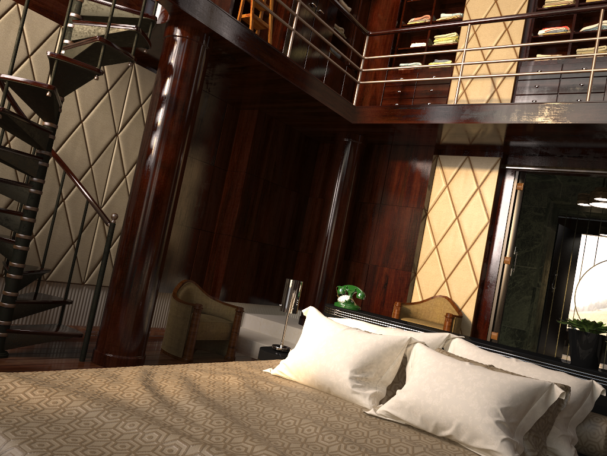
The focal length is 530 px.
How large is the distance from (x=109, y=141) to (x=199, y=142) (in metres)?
0.91

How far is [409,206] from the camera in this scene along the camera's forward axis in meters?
5.06

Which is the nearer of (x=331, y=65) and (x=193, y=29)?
(x=193, y=29)

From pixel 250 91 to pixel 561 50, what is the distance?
2.96 meters

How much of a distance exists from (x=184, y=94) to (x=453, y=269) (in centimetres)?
285

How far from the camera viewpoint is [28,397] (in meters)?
1.35

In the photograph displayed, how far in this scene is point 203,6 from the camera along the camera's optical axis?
10.8 feet

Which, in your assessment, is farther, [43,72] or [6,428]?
[43,72]

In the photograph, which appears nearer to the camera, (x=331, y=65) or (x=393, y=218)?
(x=393, y=218)

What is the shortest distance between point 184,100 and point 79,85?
64 centimetres

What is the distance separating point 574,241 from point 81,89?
533 centimetres

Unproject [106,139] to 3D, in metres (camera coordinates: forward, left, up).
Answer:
(4.00, 1.50, 0.67)

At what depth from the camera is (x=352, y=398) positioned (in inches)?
74.9

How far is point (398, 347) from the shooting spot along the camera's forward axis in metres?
1.99

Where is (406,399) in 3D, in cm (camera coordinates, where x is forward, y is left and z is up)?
(177, -35, -58)

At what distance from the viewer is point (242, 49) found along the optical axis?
3.59m

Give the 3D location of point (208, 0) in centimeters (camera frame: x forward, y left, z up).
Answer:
(331, 60, 143)

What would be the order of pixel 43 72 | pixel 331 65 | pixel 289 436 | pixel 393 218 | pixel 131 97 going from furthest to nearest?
pixel 331 65 > pixel 393 218 > pixel 131 97 > pixel 43 72 > pixel 289 436

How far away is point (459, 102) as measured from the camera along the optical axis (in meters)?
5.05

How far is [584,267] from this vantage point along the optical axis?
5.91m

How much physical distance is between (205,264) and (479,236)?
2.53m

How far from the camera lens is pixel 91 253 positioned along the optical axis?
158 inches

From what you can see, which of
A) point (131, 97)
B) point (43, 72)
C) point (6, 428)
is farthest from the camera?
point (131, 97)
